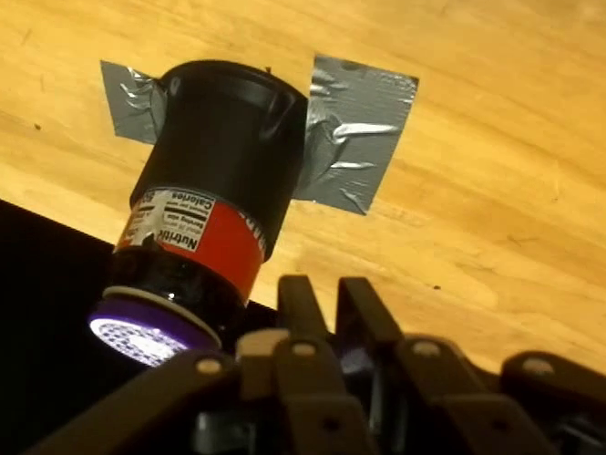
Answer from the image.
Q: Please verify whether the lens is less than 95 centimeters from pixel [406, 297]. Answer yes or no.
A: yes
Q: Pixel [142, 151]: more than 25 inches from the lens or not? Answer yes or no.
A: no
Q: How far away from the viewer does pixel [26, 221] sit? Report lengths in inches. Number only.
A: 31.3
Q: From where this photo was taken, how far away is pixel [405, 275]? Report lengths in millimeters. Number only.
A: 479
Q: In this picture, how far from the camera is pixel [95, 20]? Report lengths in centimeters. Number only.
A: 33.4
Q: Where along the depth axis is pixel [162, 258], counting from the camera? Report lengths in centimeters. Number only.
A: 30.1
